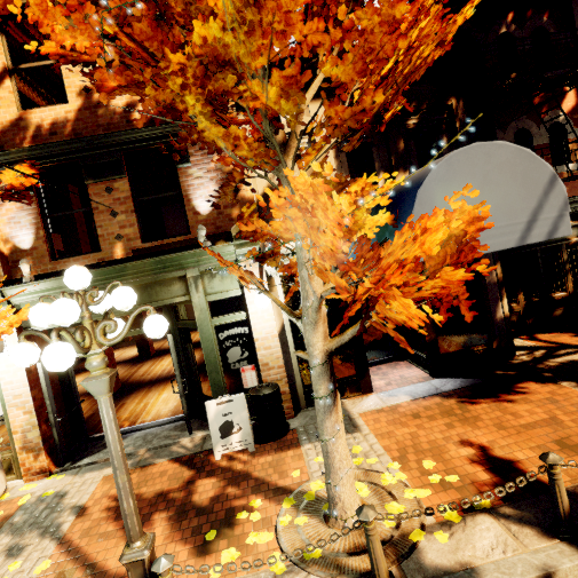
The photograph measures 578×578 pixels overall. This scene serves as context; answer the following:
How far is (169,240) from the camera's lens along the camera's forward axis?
7.41 m

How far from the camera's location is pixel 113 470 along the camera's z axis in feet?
12.0

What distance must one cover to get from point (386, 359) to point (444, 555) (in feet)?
19.9

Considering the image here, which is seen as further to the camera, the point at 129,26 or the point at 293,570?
the point at 293,570

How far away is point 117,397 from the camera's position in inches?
457

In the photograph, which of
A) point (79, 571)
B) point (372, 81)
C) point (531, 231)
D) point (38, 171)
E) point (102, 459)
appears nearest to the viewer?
point (372, 81)

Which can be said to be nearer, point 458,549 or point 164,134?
point 458,549

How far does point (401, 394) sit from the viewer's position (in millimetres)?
7998

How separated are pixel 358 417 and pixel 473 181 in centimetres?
495

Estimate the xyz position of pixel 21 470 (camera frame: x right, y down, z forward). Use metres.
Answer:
(-5.29, 3.57, 7.31)

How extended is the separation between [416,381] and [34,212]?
29.0ft

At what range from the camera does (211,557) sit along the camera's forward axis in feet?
15.2

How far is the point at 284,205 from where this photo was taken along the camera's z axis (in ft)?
9.26

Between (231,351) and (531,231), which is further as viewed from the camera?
(231,351)

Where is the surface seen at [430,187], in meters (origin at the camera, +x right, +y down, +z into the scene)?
(1.61, -1.17, 4.16)

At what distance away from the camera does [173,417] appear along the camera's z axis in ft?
29.7

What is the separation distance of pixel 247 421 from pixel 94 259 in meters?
4.41

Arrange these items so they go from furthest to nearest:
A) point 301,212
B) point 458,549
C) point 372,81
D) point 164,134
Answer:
point 164,134
point 458,549
point 372,81
point 301,212

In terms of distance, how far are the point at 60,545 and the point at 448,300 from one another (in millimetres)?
6246

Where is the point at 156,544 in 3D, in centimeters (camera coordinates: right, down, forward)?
(-177, 338, 503)

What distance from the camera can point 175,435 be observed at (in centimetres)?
800

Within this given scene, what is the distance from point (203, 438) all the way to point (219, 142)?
6.17 metres

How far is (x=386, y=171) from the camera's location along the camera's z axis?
26.9 feet
